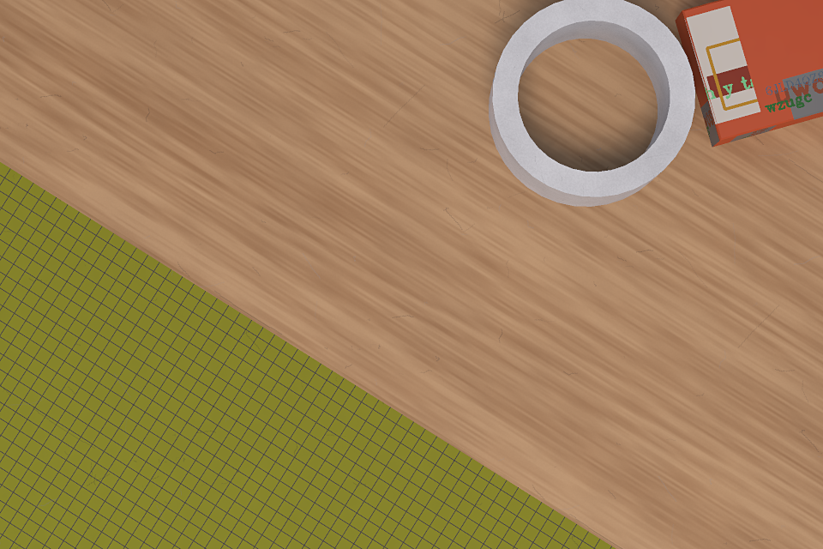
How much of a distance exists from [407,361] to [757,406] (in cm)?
18.2

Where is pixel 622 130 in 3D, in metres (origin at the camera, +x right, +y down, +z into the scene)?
(0.110, -0.075, 1.024)

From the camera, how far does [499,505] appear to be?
1703 mm

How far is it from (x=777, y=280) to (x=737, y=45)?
0.123 m

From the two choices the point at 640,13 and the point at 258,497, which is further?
the point at 258,497

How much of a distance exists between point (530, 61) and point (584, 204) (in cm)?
7.9

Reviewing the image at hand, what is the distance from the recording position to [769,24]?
1.000m

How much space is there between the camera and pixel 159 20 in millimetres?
1027

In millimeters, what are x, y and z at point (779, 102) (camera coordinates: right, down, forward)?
(187, -87, 997)

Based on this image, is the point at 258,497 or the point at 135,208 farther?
the point at 258,497

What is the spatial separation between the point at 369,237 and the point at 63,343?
2.462ft

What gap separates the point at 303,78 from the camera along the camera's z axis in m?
1.026

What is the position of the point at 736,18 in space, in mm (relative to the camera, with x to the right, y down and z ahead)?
(166, -130, 1000)

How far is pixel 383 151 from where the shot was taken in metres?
1.023

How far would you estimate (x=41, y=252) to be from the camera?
1.716m

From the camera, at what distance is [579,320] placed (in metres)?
1.018

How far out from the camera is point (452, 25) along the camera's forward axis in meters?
1.028

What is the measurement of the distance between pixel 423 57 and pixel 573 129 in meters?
0.087

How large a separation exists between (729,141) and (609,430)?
0.162m

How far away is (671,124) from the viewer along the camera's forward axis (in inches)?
38.43
